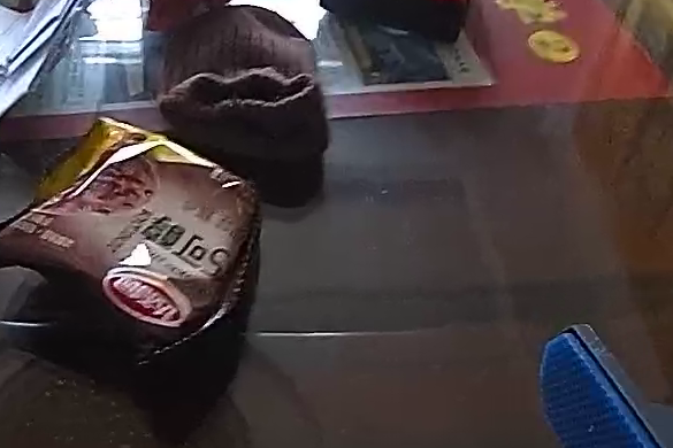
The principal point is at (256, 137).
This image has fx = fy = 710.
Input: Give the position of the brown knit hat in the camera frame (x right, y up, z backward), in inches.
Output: [-0.2, 0.5, -9.5]
